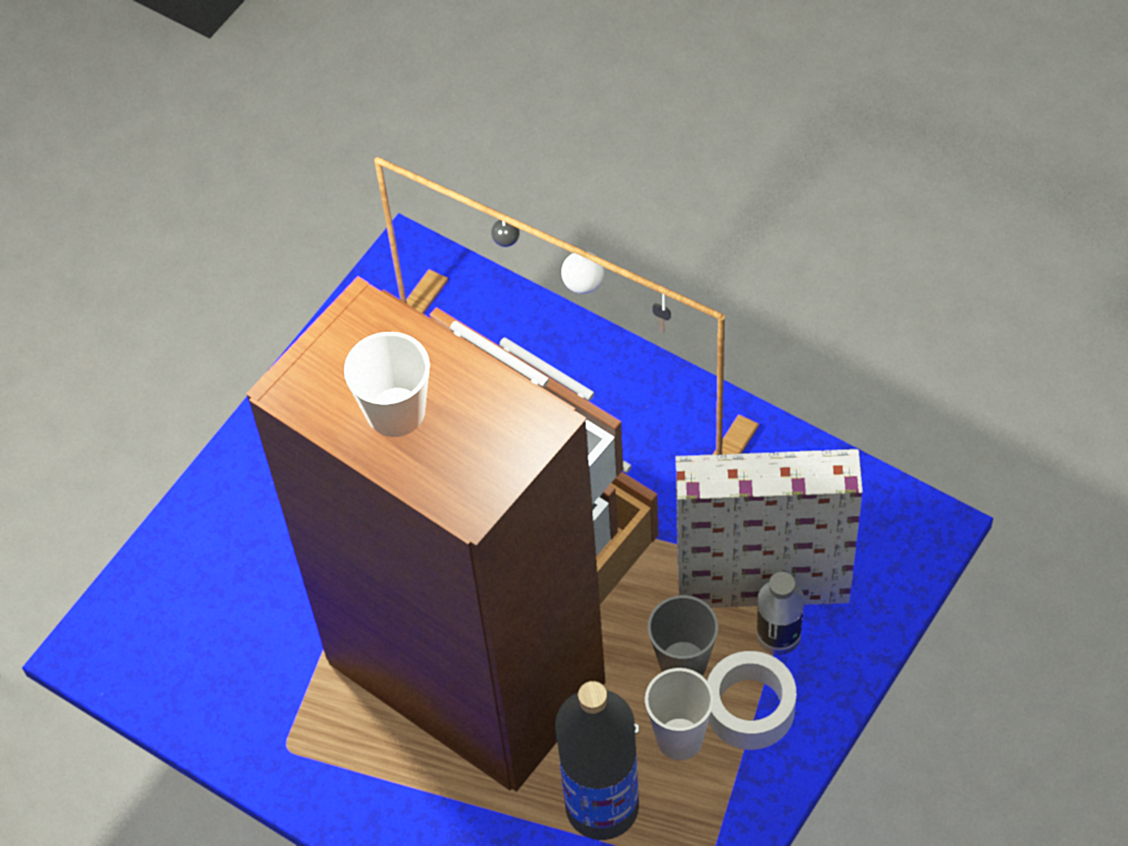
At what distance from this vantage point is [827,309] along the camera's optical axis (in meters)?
4.153

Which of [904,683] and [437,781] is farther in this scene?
[904,683]

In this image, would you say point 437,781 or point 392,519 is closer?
point 392,519

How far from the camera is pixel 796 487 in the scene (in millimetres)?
2750

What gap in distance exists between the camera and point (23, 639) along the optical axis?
3.893 meters

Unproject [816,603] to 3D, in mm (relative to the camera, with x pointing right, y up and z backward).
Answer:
(313, -223, -2978)

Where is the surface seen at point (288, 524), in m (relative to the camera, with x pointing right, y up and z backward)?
(-0.306, -0.113, -2.664)

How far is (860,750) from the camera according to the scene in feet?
12.219

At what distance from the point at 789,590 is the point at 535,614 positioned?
1.265 feet

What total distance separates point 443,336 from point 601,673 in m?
0.607

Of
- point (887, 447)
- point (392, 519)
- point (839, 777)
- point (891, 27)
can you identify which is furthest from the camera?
point (891, 27)

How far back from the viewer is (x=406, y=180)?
4342mm

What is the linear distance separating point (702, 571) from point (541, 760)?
0.978 feet

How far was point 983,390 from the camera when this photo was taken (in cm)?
405.3

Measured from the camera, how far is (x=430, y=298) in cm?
323.6

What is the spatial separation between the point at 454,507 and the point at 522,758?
0.551 m

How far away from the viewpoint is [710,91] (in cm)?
441.5

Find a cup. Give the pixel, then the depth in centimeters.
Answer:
[389, 382], 242.8 centimeters
